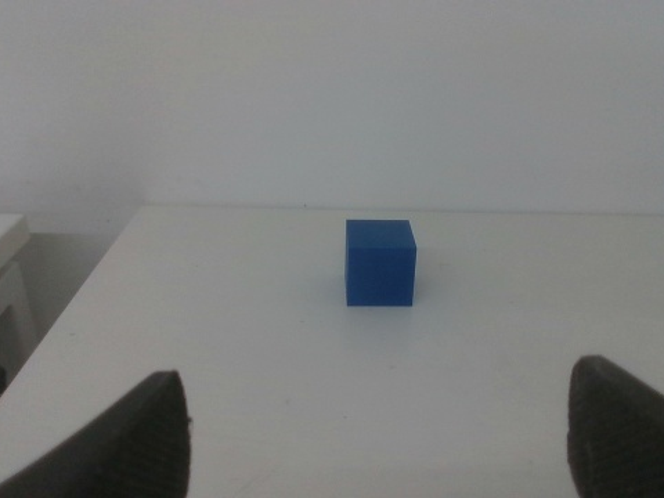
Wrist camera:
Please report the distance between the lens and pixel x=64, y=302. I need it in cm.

71.3

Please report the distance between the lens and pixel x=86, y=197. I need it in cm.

65.7

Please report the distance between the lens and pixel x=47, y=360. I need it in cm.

43.2

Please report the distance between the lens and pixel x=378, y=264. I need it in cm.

47.0

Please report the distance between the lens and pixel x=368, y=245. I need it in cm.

46.8

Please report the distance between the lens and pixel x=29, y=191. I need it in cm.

65.6

